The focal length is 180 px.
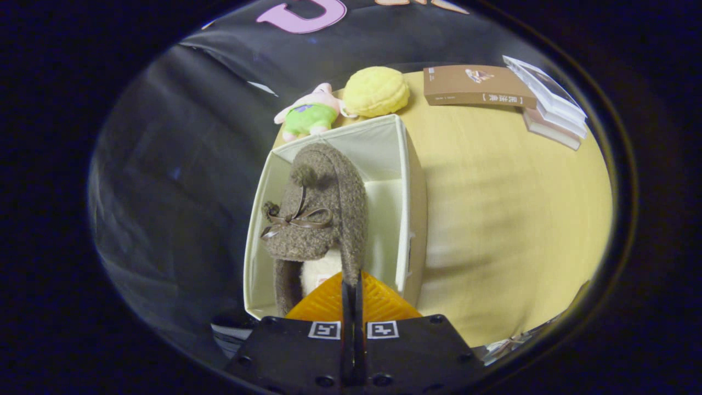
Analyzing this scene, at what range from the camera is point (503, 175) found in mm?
226

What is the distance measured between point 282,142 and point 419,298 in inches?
23.30

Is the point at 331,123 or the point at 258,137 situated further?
the point at 258,137

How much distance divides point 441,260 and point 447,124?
0.299 metres

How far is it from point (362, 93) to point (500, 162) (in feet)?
1.026

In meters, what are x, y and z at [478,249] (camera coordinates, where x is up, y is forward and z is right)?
(-0.077, 0.215, 0.182)

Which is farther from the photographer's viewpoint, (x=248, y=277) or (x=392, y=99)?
(x=392, y=99)

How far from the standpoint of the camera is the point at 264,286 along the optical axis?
196 millimetres

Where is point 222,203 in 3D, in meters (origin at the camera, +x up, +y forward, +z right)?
(0.005, 0.513, -0.472)

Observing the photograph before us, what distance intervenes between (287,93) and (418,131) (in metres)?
0.703

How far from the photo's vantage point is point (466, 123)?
0.281 metres

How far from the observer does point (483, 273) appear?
0.652 feet

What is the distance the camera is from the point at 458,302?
0.200 metres

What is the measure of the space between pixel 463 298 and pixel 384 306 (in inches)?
8.02

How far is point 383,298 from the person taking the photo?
0.322 feet

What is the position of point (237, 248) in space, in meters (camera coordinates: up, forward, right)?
(-0.181, 0.525, -0.422)

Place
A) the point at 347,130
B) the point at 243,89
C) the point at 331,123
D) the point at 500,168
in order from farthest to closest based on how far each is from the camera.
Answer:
the point at 243,89 > the point at 331,123 > the point at 500,168 > the point at 347,130

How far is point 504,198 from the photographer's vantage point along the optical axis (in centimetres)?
21.6

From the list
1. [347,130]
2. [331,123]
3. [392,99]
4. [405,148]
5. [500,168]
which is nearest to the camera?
[405,148]

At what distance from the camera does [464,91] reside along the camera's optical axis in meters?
0.245

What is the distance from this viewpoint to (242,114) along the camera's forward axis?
551 mm

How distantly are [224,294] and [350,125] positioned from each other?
687 mm

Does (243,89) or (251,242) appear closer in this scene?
(251,242)
